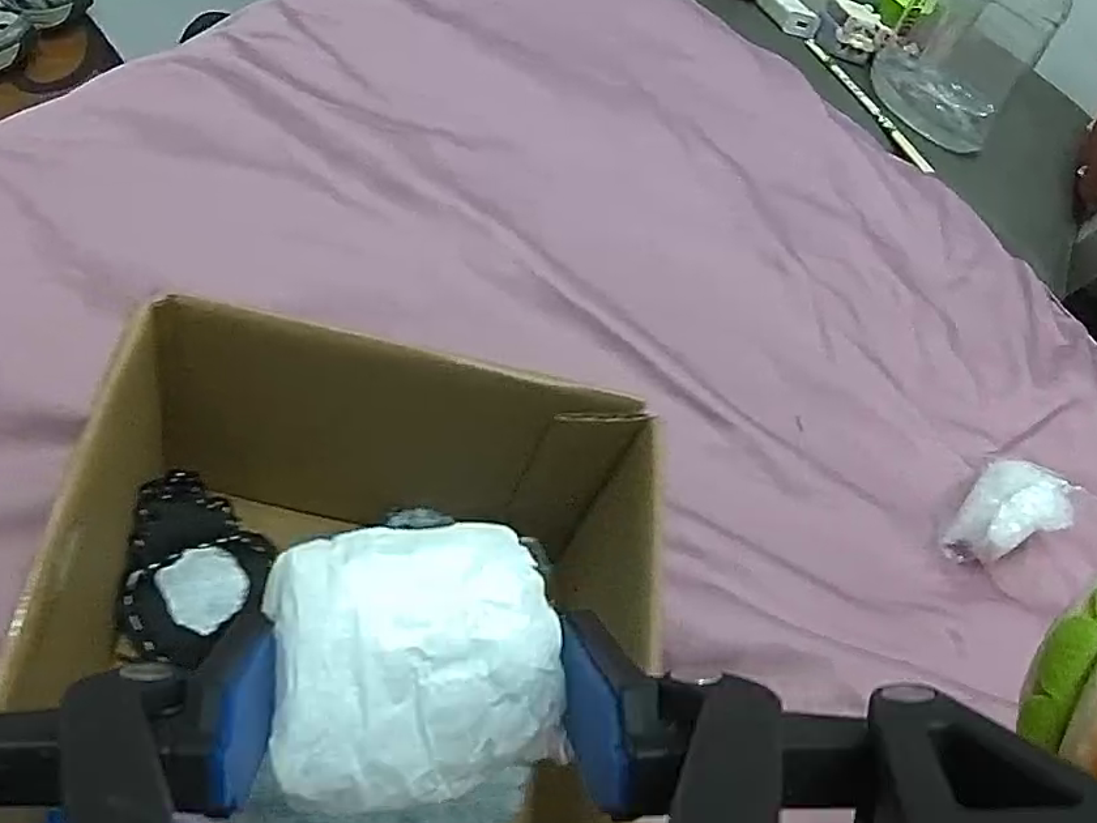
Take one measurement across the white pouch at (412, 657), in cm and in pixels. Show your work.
True size ≈ 4.0 cm
Opposite edges: (405, 529), (421, 802)
Size in pixels = sqrt((421 - 405)^2 + (802 - 529)^2) = 273 px
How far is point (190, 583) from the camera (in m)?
0.29
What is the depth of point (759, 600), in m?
0.36
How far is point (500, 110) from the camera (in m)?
0.50
